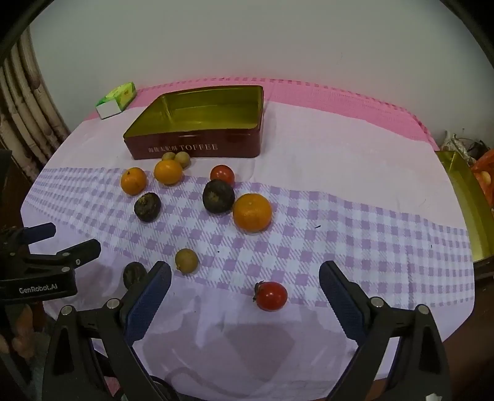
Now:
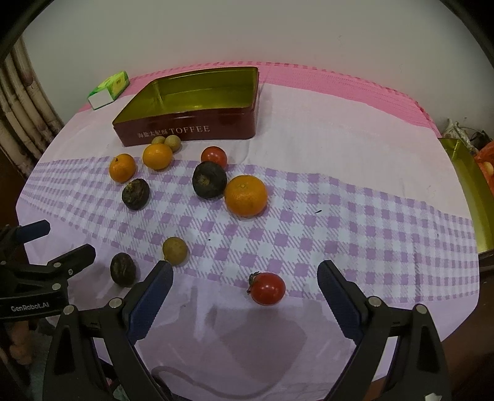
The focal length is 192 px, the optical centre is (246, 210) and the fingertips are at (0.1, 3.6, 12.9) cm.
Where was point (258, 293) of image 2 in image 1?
[263, 300]
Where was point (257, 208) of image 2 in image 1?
[262, 223]
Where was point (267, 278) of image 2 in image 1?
[271, 286]
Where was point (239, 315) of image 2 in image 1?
[245, 320]
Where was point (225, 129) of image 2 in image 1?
[232, 147]
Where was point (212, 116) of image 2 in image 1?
[220, 135]
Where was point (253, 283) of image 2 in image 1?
[259, 291]
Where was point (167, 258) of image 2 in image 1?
[180, 267]
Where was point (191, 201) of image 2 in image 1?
[201, 215]
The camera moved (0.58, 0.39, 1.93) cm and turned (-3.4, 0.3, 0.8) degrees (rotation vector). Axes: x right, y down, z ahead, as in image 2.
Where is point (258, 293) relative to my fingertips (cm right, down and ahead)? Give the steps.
Same point in image 1: (263, 300)
Lens distortion: small
With the camera's turn undone = (263, 300) rotated by (3.4, -0.3, -0.8) degrees = (263, 286)
Shift in y = 286 − 293 = -7 px, too small to triangulate
Estimated depth ≈ 14.5 cm
Right of the camera ≈ 1.0 cm
Down from the camera ≈ 6.7 cm
Offset = (right, down, depth) − fingertips = (1.0, 6.7, 14.5) − (0.1, 3.6, 12.9) = (0.9, 3.1, 1.6) cm
Is that point where the fingertips would close? no
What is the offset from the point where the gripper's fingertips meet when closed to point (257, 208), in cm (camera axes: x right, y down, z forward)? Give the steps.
Same point in image 1: (262, 223)
Lens distortion: small
With the camera's turn undone = (262, 223) rotated by (3.4, -0.3, -0.8) degrees = (261, 211)
Shift in x = 261 − 257 = 4 px, too small to triangulate
Estimated depth ≈ 18.1 cm
Right of the camera = (x − centre x) × depth / focal length = (257 − 246) × 18.1 / 192 = 1.0 cm
Down from the camera = (y − centre y) × depth / focal length = (208 − 210) × 18.1 / 192 = -0.2 cm
Offset = (right, down, depth) − fingertips = (1.0, -0.2, 18.1) − (0.1, 3.6, 12.9) = (0.9, -3.8, 5.2) cm
Is that point where the fingertips would close? no
